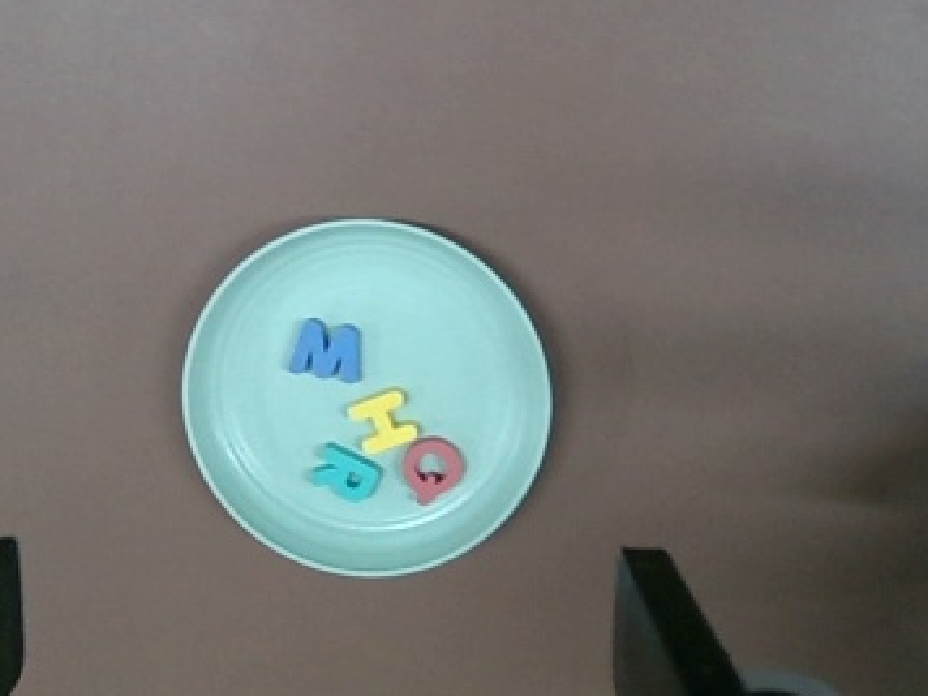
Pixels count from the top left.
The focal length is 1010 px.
Q1. Is my end effector aligned on the blue plate seen at (447, 337) inside 27 millimeters? (yes/no)
A1. No

Q2. what's the forward distance to the blue plate seen at (447, 337) from the fingertips along the gripper's axis
A2. 392 millimeters ahead.

